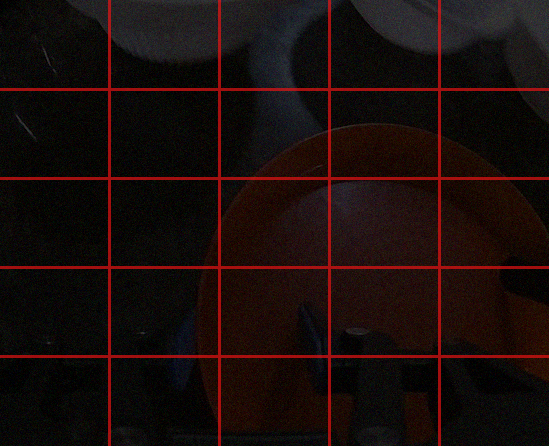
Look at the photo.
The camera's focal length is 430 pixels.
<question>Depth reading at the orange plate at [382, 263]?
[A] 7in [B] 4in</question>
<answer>A</answer>
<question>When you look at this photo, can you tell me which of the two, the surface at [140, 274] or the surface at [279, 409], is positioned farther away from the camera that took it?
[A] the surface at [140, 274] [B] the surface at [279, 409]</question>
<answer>A</answer>
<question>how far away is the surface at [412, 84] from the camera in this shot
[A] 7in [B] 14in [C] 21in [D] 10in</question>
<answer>D</answer>
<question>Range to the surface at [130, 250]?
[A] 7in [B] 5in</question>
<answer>A</answer>
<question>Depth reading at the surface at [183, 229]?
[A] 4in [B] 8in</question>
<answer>B</answer>
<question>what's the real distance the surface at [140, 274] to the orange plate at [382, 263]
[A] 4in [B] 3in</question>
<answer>A</answer>
